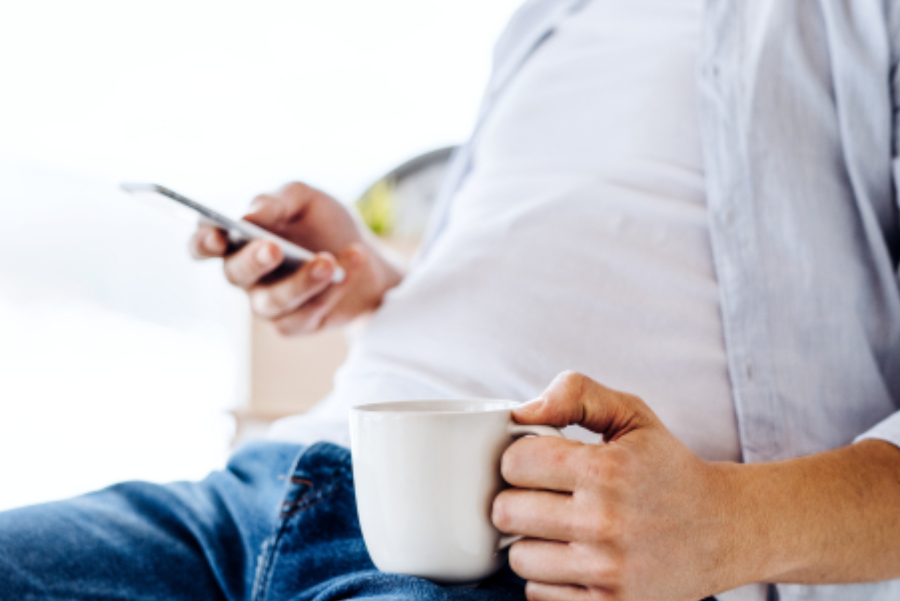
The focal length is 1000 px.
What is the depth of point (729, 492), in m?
0.491
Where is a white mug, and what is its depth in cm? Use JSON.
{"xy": [434, 484], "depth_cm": 45.2}
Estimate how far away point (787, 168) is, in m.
0.670
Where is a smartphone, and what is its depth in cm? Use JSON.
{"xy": [228, 224], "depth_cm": 65.8}
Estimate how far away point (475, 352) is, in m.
0.679
